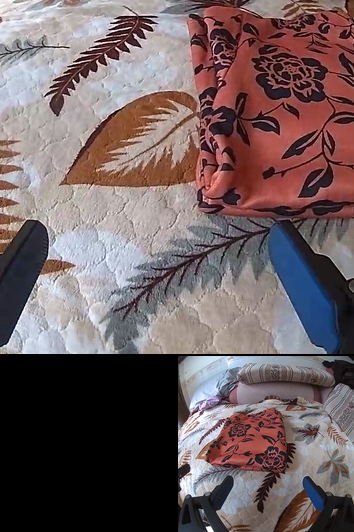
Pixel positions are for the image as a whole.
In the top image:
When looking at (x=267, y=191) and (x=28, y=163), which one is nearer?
(x=267, y=191)

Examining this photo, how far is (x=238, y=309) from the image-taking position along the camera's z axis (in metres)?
0.191

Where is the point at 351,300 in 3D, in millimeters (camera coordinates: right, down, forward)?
(48, 35, 72)

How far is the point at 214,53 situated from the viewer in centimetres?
26.7

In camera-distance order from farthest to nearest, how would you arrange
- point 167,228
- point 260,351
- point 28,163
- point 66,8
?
point 66,8 > point 28,163 > point 167,228 > point 260,351

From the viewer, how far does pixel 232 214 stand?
0.221m

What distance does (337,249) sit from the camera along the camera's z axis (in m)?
0.212

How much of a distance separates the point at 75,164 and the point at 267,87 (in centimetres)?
17.7

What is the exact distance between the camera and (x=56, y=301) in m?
0.188

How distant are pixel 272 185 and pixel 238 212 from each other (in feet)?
0.101

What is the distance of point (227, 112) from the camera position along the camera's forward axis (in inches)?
8.63

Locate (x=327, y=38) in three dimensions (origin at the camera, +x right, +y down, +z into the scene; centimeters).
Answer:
(18.0, -15.6, 30.7)

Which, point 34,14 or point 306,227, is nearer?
point 306,227

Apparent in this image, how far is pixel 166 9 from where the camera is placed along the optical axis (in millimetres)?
407

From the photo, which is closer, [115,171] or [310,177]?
[310,177]

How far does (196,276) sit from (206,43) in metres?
0.225

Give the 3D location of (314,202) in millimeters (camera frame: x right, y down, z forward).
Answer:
(93, 19, 197)

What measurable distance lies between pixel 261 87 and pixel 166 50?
0.491 ft

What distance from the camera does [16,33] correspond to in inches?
14.32

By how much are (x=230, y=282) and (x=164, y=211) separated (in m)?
0.073

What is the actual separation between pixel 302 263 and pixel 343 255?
5.99 inches

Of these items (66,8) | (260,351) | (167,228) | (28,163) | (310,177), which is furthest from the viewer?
(66,8)

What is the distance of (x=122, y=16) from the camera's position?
38.6cm
